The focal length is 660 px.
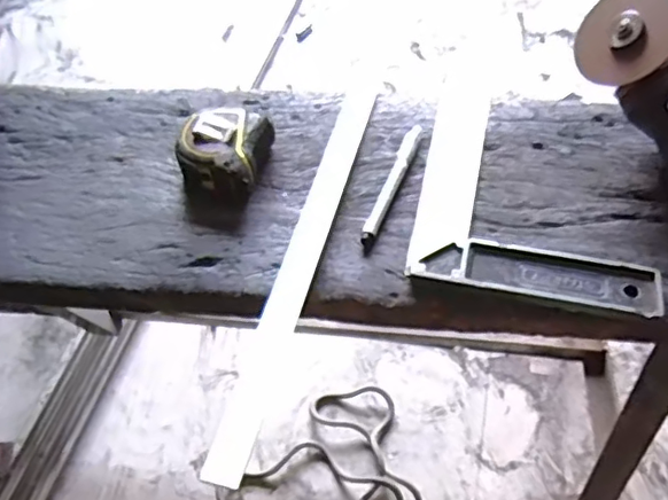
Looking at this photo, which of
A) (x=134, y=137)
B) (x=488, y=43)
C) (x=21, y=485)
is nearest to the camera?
(x=134, y=137)

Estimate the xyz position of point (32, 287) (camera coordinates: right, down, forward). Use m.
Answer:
(-0.244, 0.030, 0.533)

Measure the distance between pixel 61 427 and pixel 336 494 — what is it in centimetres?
37.1

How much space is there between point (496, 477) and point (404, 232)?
1.381 feet

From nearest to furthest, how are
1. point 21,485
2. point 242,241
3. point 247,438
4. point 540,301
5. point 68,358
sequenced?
1. point 247,438
2. point 540,301
3. point 242,241
4. point 21,485
5. point 68,358

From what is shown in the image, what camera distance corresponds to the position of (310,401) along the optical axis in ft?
2.89

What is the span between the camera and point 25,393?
0.90m

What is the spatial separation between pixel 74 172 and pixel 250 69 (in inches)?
30.05

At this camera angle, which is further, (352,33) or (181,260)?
(352,33)

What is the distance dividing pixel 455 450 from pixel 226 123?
20.11 inches

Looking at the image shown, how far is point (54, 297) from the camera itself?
21.06 inches

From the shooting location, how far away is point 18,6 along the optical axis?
1.45 metres

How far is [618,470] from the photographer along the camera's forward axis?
0.64 meters

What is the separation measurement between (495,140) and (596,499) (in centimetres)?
38.1

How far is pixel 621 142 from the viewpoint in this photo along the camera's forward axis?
59.5 centimetres

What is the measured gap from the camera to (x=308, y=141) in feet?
2.03

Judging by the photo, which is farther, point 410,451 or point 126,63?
point 126,63

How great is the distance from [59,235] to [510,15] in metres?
1.10

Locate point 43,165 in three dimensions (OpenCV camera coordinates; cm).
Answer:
(-27.1, -7.8, 61.3)

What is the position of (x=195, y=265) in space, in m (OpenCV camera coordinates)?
(-0.112, 0.013, 0.534)

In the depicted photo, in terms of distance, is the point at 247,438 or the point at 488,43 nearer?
the point at 247,438

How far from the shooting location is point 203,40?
1356 mm

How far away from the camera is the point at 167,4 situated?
56.73 inches
